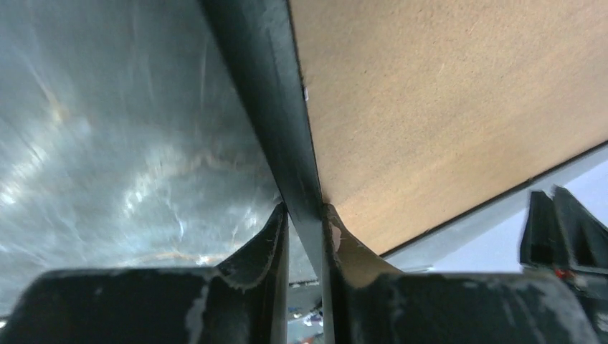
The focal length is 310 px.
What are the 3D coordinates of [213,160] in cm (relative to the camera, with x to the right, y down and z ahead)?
(-3.2, -0.4, 10.4)

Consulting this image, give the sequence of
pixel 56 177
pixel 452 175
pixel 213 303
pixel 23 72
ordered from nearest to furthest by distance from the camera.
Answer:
pixel 213 303
pixel 23 72
pixel 56 177
pixel 452 175

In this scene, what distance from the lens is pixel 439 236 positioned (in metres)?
0.33

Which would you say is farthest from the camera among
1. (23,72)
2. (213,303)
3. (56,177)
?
(56,177)

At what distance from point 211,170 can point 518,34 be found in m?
0.12

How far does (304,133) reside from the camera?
0.11 m

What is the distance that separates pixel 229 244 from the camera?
159mm

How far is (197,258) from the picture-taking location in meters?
0.16

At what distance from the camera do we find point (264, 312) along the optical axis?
0.07m

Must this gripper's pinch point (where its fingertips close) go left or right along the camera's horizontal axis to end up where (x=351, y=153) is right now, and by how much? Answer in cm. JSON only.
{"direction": "right", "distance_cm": 2.0}

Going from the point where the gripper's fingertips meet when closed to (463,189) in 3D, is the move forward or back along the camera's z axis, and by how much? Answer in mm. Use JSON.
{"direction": "forward", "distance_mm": 96}

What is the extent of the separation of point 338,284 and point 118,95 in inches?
2.68

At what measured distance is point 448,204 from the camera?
0.26m

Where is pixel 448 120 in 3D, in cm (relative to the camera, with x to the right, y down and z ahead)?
(6.6, -2.5, 14.5)

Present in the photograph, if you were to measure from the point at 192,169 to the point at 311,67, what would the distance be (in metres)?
0.05

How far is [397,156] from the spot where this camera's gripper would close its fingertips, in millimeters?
54

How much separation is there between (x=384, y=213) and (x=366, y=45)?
14.5cm

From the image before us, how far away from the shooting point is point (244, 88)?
0.282 ft

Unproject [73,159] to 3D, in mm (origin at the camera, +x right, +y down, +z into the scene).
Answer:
(-63, -4, 82)

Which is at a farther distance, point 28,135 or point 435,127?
point 435,127

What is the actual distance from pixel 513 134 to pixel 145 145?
0.671ft

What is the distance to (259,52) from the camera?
0.08m

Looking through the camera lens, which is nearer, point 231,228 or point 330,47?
point 330,47

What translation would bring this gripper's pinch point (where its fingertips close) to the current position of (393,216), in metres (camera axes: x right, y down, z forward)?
(0.064, 0.014, 0.078)

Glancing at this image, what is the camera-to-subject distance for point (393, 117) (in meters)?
0.13

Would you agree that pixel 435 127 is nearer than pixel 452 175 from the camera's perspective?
Yes

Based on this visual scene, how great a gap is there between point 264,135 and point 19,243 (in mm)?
85
